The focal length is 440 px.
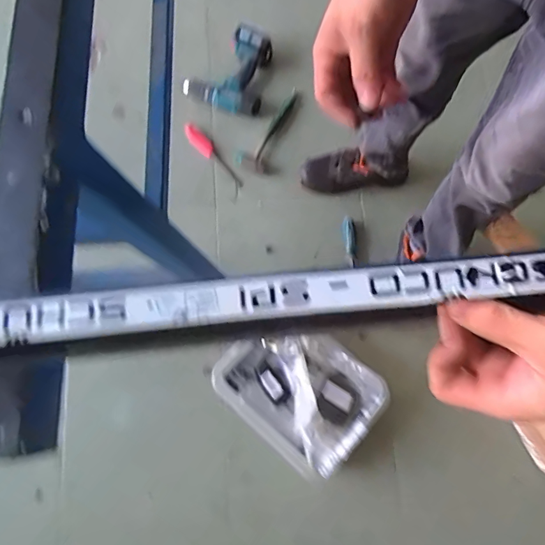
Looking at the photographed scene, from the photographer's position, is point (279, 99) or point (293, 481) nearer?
point (293, 481)

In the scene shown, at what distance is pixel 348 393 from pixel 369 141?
59.2 centimetres

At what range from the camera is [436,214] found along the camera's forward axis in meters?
0.937

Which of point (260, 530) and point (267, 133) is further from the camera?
point (267, 133)

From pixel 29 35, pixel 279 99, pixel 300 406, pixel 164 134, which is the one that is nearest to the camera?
pixel 29 35

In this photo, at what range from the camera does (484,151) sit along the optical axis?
680 millimetres

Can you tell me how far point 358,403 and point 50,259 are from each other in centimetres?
83.6

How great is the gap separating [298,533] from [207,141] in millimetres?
1076

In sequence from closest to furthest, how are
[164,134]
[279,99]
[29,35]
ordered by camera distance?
[29,35], [164,134], [279,99]

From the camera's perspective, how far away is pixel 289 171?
4.118 ft

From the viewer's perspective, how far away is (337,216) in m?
1.204

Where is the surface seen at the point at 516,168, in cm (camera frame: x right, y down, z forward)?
(35.7, -15.2, 64.3)

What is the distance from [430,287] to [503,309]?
0.041m

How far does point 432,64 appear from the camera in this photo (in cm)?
67.2

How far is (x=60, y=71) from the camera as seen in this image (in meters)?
0.404

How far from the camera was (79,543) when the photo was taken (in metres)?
1.130

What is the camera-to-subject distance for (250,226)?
1.205 meters

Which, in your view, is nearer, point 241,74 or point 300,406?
point 300,406

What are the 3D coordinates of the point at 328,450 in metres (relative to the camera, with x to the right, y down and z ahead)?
(0.129, 0.407, 1.007)

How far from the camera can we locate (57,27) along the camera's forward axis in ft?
1.338

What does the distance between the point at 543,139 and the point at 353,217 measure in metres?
0.637

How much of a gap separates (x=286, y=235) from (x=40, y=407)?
0.904m

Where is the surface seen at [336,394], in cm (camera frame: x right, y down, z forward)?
(15.4, 29.1, 105.3)
